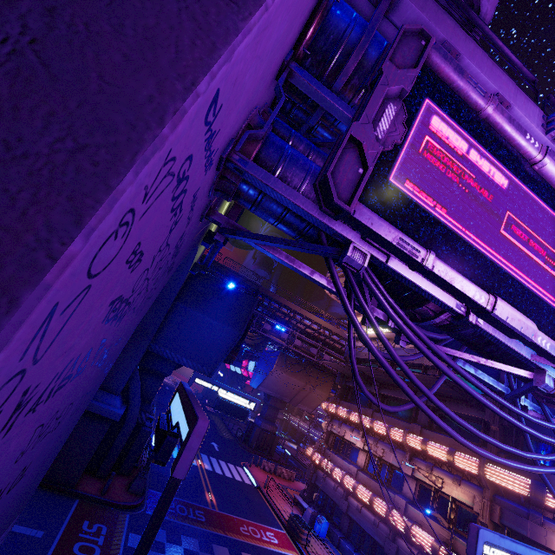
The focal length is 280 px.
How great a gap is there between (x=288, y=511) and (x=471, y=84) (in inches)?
1178

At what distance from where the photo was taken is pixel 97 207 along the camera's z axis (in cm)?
134

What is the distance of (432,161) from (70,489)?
20388 millimetres

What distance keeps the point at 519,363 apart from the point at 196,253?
10.9m

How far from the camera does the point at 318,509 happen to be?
24.7 metres

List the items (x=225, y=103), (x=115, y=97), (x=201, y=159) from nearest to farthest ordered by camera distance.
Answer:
(x=115, y=97)
(x=225, y=103)
(x=201, y=159)

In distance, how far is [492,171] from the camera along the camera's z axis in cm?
449

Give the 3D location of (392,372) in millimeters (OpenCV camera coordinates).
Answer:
(2001, 1653, 4832)

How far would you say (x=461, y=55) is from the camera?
5.28 meters

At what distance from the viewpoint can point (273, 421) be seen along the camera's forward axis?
4212cm

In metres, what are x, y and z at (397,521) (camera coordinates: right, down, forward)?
(7.46, 15.16, 17.23)

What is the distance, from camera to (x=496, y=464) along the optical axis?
15016mm

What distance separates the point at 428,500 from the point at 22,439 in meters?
23.5

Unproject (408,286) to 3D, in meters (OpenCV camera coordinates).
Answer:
(2.52, 0.18, 5.36)

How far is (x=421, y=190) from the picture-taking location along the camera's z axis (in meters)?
4.03

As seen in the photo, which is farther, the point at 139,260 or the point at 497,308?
the point at 497,308

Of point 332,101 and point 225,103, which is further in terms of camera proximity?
point 332,101

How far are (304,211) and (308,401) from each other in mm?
44040

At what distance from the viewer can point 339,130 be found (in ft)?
18.9

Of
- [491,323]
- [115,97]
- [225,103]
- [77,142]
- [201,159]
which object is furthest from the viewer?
[491,323]

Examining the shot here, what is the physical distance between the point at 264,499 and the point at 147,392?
14458 millimetres

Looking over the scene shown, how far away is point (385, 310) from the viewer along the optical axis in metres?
4.88

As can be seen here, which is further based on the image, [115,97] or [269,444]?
[269,444]
